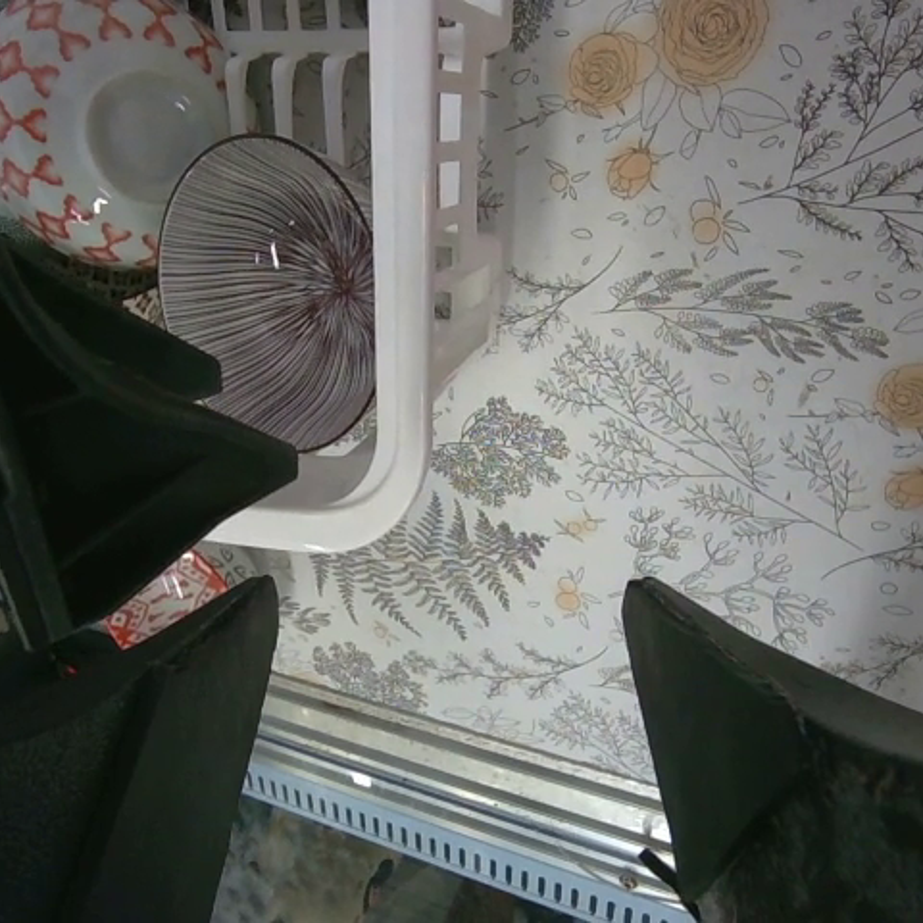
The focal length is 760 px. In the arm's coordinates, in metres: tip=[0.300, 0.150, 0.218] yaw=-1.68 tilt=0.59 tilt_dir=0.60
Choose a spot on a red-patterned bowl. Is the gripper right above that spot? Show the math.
Red-patterned bowl: pixel (93, 95)
Where the gripper would land: (650, 321)
Error right in the picture ≈ -0.188 m
Error up in the picture ≈ 0.090 m
Picture right, in the arm's axes = (cos(yaw), sin(yaw)) = (cos(-1.68), sin(-1.68)) = (-0.109, -0.994)
Picture up, in the arm's axes = (-sin(yaw), cos(yaw)) = (0.994, -0.109)
Move = error right × picture right + error up × picture up = -0.188 × (-0.109, -0.994) + 0.090 × (0.994, -0.109) = (0.110, 0.177) m
Goal = tip + move = (0.300, 0.150) + (0.110, 0.177) = (0.410, 0.327) m
Length of the move = √(0.110² + 0.177²) = 0.208 m
Lined up (within 0.02 m)? 0.208 ≥ 0.02, so no
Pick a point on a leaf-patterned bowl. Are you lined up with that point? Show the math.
Leaf-patterned bowl: pixel (264, 239)
Where the gripper would land: (650, 321)
Error right in the picture ≈ -0.150 m
Error up in the picture ≈ 0.035 m
Picture right, in the arm's axes = (cos(yaw), sin(yaw)) = (cos(-1.68), sin(-1.68)) = (-0.109, -0.994)
Picture up, in the arm's axes = (-sin(yaw), cos(yaw)) = (0.994, -0.109)
Move = error right × picture right + error up × picture up = -0.150 × (-0.109, -0.994) + 0.035 × (0.994, -0.109) = (0.051, 0.145) m
Goal = tip + move = (0.300, 0.150) + (0.051, 0.145) = (0.351, 0.295) m
Length of the move = √(0.051² + 0.145²) = 0.154 m
Lined up (within 0.02 m)? 0.154 ≥ 0.02, so no
